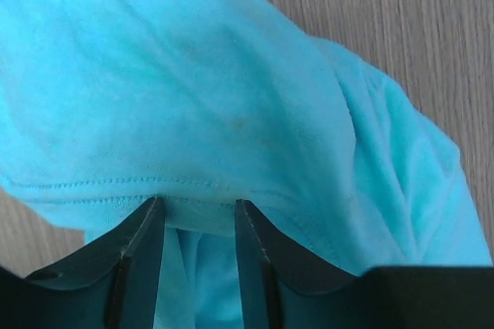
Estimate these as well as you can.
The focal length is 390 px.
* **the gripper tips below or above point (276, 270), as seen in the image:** above
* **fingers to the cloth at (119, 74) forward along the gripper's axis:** 2.7cm
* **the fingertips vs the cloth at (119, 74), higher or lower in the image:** lower
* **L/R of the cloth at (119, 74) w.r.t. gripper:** left
